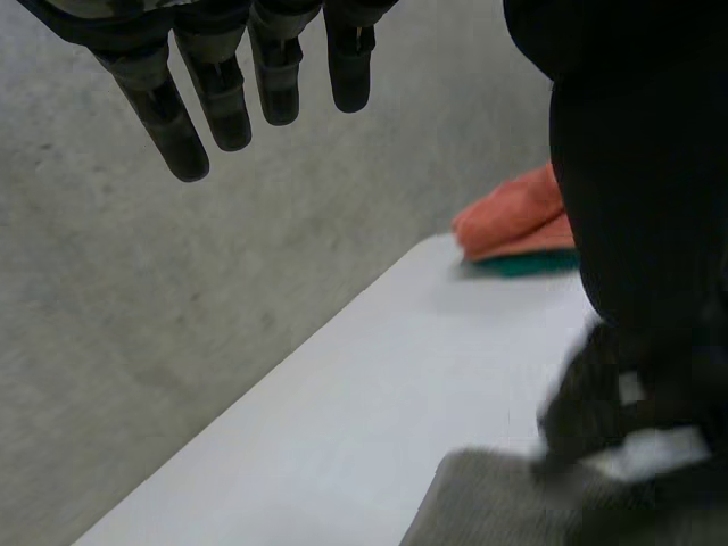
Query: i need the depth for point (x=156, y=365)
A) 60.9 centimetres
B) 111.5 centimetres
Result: A)
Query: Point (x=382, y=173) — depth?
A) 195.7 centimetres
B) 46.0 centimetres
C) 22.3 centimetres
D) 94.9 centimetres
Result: D)
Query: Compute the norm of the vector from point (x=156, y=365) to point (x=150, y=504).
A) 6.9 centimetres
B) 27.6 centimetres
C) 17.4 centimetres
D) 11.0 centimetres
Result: C)
